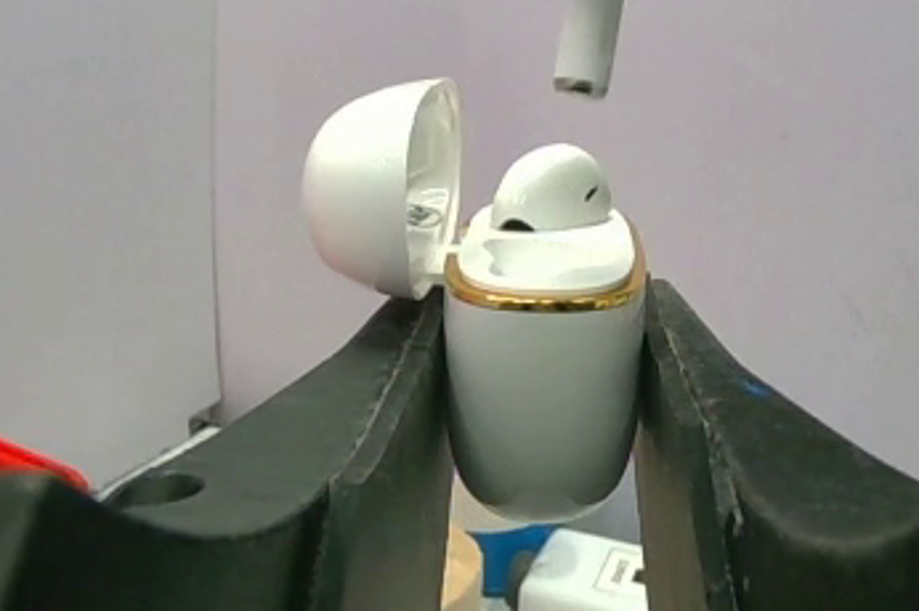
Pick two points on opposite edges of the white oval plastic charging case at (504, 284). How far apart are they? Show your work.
Real size ≈ 5.1 cm
Edge pixels: (382, 91), (622, 471)
Size in pixels = √((622 - 382)² + (471 - 91)²) = 449 px
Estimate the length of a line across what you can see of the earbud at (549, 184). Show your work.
Real size ≈ 1.0 cm
Edge pixels: (545, 148), (554, 230)
Size in pixels = √((554 - 545)² + (230 - 148)²) = 82 px
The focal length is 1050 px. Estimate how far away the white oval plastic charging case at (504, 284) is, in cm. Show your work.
Distance = focal length · real size / size in pixels = 1050 · 5.1 / 449 = 11.9 cm
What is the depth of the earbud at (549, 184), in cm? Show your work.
Distance = focal length · real size / size in pixels = 1050 · 1.0 / 82 = 12.8 cm
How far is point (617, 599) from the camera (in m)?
0.630
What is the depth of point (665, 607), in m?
0.097
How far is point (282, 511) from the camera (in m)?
0.067
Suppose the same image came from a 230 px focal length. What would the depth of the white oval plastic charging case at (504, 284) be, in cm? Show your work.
Distance = focal length · real size / size in pixels = 230 · 5.1 / 449 = 2.6 cm
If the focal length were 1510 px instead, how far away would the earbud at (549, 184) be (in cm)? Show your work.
Distance = focal length · real size / size in pixels = 1510 · 1.0 / 82 = 18.4 cm
